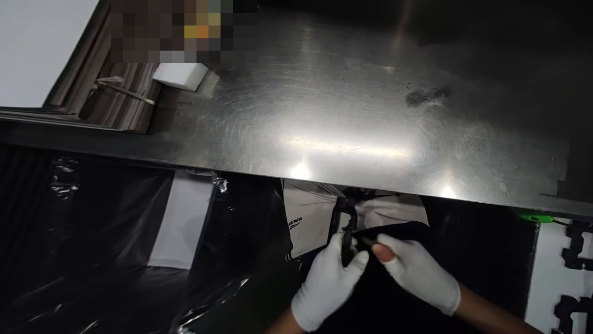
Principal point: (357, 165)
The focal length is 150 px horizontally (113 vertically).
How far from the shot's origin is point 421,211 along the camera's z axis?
0.453m

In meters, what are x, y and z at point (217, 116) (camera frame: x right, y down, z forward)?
(-0.232, -0.109, 0.251)

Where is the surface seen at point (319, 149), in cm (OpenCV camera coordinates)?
(-6.2, -3.6, 25.0)

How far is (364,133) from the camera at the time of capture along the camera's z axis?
0.842ft

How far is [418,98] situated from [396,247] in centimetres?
32.4

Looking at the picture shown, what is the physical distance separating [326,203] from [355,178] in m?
0.195

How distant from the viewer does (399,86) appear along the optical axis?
0.876ft

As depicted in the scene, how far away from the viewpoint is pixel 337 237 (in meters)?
0.277

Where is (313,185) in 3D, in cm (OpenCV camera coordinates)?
(-12.0, 7.2, 42.2)

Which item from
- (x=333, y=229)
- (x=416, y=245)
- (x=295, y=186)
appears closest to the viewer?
(x=416, y=245)

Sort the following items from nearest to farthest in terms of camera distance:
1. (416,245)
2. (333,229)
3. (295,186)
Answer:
1. (416,245)
2. (333,229)
3. (295,186)

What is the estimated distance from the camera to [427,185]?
0.253 metres

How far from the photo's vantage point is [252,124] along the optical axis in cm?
25.2

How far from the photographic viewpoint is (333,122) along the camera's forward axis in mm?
257

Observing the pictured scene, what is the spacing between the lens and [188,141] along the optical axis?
0.246 meters

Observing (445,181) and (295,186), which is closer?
(445,181)

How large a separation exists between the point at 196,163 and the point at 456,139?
436 mm

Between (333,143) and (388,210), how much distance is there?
0.289 metres

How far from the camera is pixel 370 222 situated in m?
0.370

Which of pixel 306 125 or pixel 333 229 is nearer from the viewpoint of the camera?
pixel 306 125

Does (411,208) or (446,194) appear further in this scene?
(411,208)

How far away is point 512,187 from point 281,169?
0.392 metres

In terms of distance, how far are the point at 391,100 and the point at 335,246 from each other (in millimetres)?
349
